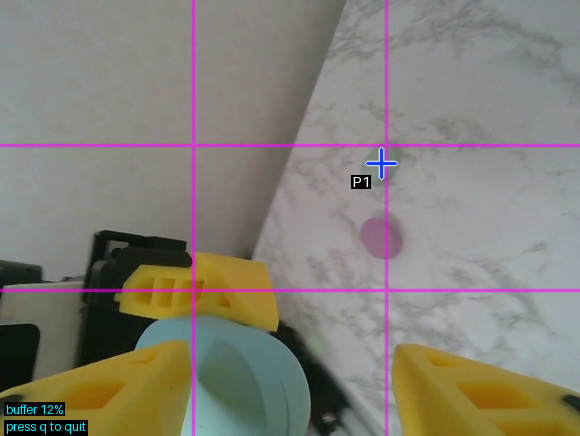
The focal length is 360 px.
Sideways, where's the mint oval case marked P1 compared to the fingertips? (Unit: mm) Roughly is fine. right: 118 millimeters
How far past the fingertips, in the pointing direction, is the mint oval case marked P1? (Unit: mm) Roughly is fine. approx. 392 millimeters
